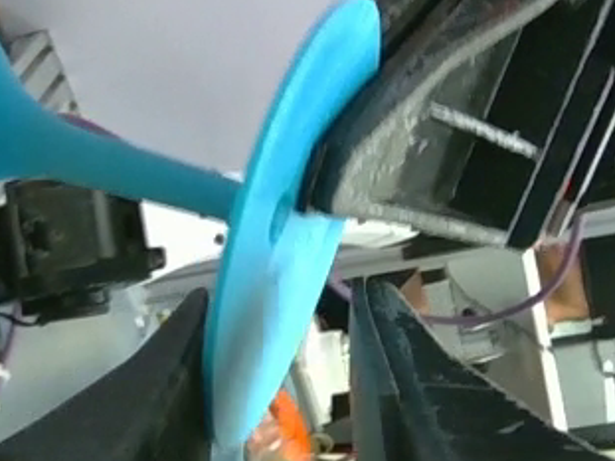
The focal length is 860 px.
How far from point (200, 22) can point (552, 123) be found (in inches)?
23.84

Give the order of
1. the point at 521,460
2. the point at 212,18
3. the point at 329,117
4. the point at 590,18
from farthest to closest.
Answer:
the point at 212,18
the point at 590,18
the point at 329,117
the point at 521,460

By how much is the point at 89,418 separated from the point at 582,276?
3.191 feet

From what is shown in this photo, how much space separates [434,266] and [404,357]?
875 millimetres

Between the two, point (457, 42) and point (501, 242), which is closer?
point (457, 42)

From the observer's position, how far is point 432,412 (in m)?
0.09

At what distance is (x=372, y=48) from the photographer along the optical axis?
154 mm

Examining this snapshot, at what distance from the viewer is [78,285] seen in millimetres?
475

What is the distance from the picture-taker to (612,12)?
21.5cm

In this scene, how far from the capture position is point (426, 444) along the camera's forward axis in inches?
3.19

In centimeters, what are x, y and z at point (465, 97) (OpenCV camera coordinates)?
(3.5, -3.0, 19.1)

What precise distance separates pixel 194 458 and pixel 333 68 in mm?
65

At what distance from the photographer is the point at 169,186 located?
0.14 m

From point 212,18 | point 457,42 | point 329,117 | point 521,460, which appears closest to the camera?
point 521,460

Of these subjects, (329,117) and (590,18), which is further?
(590,18)

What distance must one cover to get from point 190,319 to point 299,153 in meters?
0.03

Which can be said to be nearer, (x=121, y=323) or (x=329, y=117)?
(x=329, y=117)

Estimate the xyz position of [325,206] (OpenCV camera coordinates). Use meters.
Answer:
(0.003, -0.004, 0.147)

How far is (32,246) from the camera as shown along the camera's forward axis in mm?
479

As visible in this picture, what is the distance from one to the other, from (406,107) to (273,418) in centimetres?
84.3

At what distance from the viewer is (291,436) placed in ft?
3.28

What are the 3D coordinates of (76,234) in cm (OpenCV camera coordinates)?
(-12.9, 0.2, 47.3)

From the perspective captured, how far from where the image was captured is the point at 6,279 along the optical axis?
0.50 meters
